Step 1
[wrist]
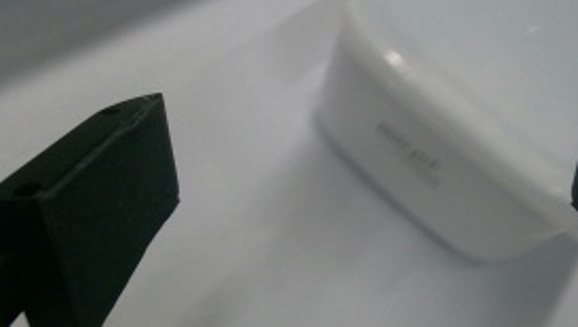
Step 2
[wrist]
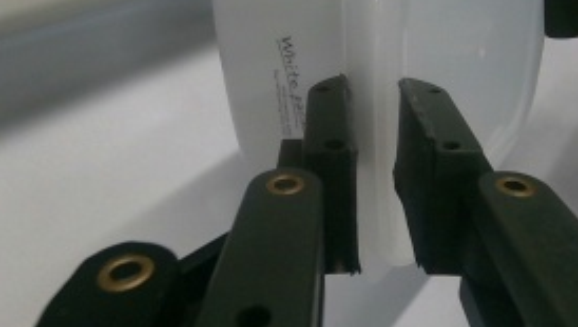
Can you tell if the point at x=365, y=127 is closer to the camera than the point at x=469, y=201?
no
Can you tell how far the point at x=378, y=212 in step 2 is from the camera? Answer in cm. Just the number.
12.6
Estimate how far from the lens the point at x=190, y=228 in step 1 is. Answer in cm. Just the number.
16.5
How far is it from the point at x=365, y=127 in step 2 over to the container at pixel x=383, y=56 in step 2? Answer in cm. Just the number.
1.9
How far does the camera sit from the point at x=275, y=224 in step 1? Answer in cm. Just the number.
17.1
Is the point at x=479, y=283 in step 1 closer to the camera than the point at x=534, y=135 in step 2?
yes
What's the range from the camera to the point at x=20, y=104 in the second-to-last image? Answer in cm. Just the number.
17.8
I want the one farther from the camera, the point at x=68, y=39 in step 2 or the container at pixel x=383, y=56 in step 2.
point at x=68, y=39 in step 2
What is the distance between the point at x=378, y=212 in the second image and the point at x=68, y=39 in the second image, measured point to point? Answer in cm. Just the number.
17.0
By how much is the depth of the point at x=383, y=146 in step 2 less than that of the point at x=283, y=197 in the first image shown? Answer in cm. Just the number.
5.9
